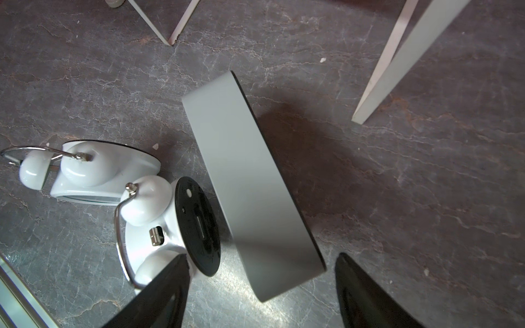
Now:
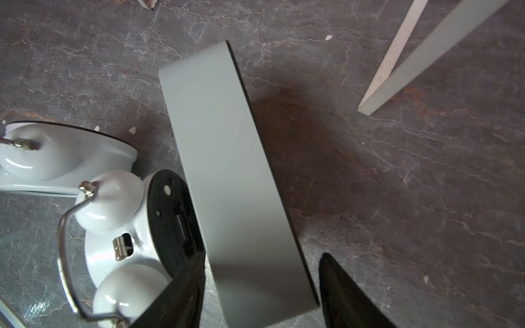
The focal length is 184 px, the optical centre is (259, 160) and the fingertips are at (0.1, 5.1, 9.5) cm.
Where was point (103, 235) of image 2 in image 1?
[141, 227]
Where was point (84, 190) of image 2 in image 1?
[129, 190]
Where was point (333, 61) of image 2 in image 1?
[327, 79]
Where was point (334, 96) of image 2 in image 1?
[330, 109]
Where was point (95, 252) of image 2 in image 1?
[134, 242]
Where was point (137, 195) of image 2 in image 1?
[167, 195]
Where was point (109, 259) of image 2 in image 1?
[146, 246]
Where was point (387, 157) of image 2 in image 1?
[381, 160]
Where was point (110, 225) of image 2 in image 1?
[147, 218]
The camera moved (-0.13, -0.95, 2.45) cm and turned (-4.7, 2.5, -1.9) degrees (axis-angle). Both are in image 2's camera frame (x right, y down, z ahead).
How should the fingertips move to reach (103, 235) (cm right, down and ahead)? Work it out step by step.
Match in image 1: (141, 227)
Lens distortion: small
With the camera's turn undone = (141, 227) rotated by (4.7, -2.5, 1.9) degrees = (131, 208)
Shift in x = 131 − 103 = 28 px
Pixels from centre = 131 − 259 = -128 px
Depth = (focal length × move right − pixels from centre × move ahead) ÷ shift = (184 × (-0.13) − (-128) × 2.45) ÷ 28 = (-23.92 − (-313.6)) ÷ 28 = 289.68 ÷ 28 = 10.3 cm
Right of the camera ≈ -8.7 cm
Down from the camera ≈ 4.0 cm
From the fingertips = (right, down, depth) − fingertips = (-8.7, 4.0, 10.3) − (0.1, 5.1, 9.5) = (-8.8, -1.1, 0.8) cm
Between the fingers? no
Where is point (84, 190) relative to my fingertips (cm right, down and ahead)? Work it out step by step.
Match in image 1: (129, 190)
Lens distortion: small
With the camera's turn undone = (129, 190) rotated by (4.7, -2.5, 1.9) degrees = (117, 171)
Shift in x = 117 − 84 = 33 px
Pixels from centre = 117 − 259 = -142 px
Depth = (focal length × move right − pixels from centre × move ahead) ÷ shift = (184 × (-0.13) − (-142) × 2.45) ÷ 33 = (-23.92 − (-347.9)) ÷ 33 = 323.98 ÷ 33 = 9.8 cm
Right of the camera = (x − centre x) × depth ÷ focal length = (84 − 259) × 9.8 ÷ 184 = -9.3 cm
Down from the camera = (y − centre y) × depth ÷ focal length = (190 − 160) × 9.8 ÷ 184 = 1.6 cm
From the fingertips = (right, down, depth) − fingertips = (-9.3, 1.6, 9.8) − (0.1, 5.1, 9.5) = (-9.4, -3.5, 0.3) cm
Between the fingers? no
